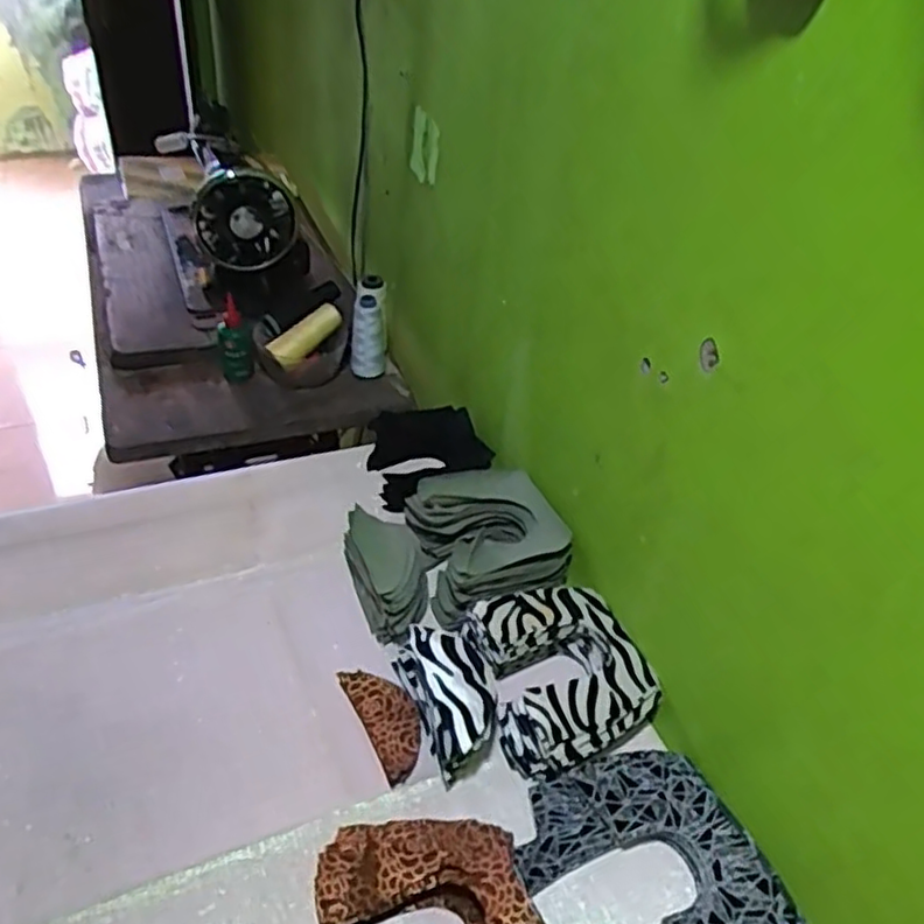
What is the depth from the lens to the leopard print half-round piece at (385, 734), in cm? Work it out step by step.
Edge pixels: (348, 671), (404, 782)
Real size parallel to the image plane ≈ 10.7 cm
Size in pixels = √((404 − 348)² + (782 − 671)²) = 124 px
Focal length ≈ 780 px
Distance from the camera = focal length × real size / size in pixels = 780 × 10.7 / 124 = 67.3 cm
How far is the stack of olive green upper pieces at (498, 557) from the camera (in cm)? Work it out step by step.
Edge pixels: (437, 573), (572, 535)
Real size parallel to the image plane ≈ 14.6 cm
Size in pixels = √((572 − 437)² + (573 − 535)²) = 140 px
Distance from the camera = focal length × real size / size in pixels = 780 × 14.6 / 140 = 81.3 cm
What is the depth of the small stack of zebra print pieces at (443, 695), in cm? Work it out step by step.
Edge pixels: (411, 625), (472, 758)
Real size parallel to the image plane ≈ 12.5 cm
Size in pixels = √((472 − 411)² + (758 − 625)²) = 146 px
Distance from the camera = focal length × real size / size in pixels = 780 × 12.5 / 146 = 66.8 cm
